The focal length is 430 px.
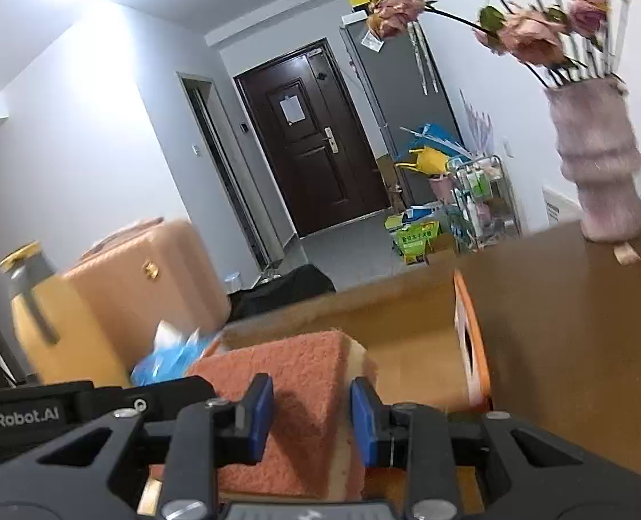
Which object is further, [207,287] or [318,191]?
[318,191]

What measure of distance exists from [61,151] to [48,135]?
0.205 metres

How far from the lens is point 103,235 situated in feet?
10.010

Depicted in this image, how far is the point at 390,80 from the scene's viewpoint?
2.899 meters

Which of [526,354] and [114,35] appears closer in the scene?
[526,354]

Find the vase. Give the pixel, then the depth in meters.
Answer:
[600, 171], 0.498 meters

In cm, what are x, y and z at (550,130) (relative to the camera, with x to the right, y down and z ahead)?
(75.1, -43.3, 120.2)

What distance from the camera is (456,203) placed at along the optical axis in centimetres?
242.9

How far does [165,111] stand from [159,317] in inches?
110.24

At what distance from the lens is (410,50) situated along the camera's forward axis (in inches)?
110.10

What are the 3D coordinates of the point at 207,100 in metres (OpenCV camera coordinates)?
(-1.140, -1.649, 4.046)

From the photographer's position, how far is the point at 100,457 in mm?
64

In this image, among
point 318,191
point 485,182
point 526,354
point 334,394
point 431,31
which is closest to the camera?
point 334,394

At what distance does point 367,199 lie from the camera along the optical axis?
4959mm

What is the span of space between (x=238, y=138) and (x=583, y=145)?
4.283 metres

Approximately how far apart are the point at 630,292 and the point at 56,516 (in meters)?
0.539

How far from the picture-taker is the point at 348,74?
4.543m

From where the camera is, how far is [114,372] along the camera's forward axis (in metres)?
0.630
